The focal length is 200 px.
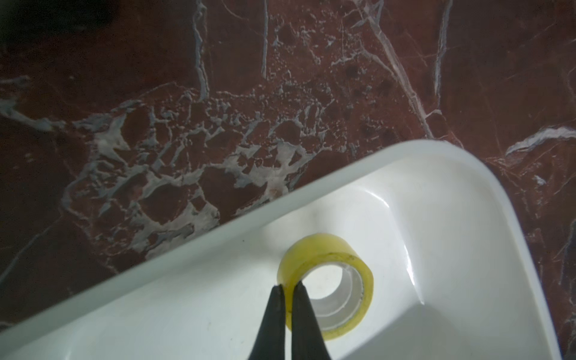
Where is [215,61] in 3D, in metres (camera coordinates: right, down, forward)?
(-0.046, -0.071, 0.130)

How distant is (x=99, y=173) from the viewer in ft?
0.379

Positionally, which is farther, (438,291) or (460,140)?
(460,140)

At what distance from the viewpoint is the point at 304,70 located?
5.57 inches

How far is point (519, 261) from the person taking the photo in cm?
9.2

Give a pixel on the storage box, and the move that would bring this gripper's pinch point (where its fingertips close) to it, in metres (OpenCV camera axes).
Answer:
(155, 311), offset (-0.076, 0.021, 0.021)

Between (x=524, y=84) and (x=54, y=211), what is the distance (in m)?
0.364

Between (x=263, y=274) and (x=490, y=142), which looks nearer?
(x=263, y=274)

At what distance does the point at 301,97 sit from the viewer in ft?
0.461

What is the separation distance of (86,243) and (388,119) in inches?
8.24

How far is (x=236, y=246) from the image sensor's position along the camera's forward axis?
12.6cm

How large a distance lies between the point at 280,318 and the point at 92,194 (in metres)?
0.123

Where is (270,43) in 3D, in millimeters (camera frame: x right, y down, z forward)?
(-11, -86, 137)

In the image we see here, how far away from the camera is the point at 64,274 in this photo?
0.111m

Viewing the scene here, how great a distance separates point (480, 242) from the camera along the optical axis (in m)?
0.104

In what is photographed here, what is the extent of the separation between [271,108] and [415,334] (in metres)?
0.182

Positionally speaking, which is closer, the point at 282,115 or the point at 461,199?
the point at 461,199

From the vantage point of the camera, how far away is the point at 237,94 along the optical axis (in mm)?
132
